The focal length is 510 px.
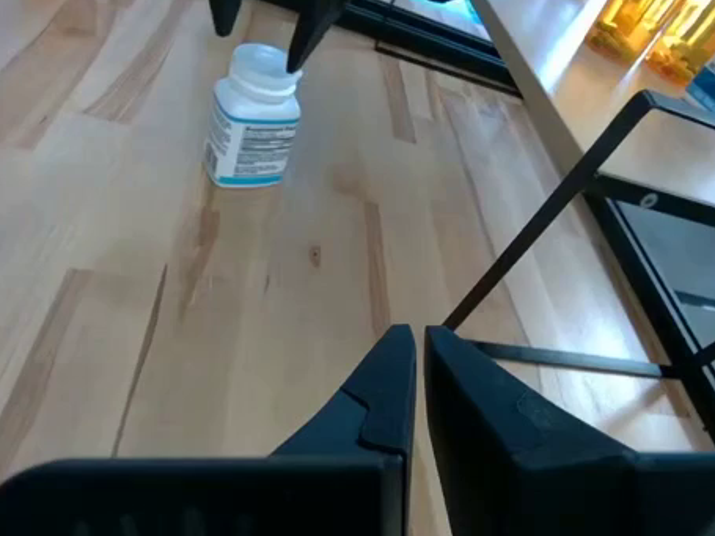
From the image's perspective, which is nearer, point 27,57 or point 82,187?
point 82,187

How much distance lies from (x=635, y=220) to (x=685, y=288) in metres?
0.080

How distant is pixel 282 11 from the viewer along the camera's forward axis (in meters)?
0.548

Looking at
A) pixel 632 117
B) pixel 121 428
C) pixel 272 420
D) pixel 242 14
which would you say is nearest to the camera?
pixel 632 117

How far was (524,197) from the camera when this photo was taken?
46.0 centimetres

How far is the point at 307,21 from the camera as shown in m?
0.262

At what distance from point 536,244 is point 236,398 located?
28.0 cm

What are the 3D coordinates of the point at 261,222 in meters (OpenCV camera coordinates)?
(-0.060, -0.029, 0.329)

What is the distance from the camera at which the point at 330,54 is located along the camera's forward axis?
52.3 cm

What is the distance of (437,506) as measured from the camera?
0.794 feet

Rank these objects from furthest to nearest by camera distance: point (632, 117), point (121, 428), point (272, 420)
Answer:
point (272, 420) → point (121, 428) → point (632, 117)

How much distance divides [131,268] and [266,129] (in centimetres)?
11.2

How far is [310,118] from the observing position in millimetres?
428

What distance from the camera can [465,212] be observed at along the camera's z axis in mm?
414

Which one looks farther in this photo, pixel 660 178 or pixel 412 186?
pixel 412 186

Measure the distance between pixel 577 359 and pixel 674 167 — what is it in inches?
5.98

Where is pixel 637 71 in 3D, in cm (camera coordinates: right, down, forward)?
(18.5, -13.0, 33.0)

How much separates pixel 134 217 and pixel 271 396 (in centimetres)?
13.3

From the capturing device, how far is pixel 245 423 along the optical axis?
0.787ft

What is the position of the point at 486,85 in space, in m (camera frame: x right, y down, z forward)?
(0.154, -0.217, 0.604)

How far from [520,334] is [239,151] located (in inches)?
8.53

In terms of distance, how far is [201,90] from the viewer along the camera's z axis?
1.325 ft

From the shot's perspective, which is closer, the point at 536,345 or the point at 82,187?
the point at 82,187
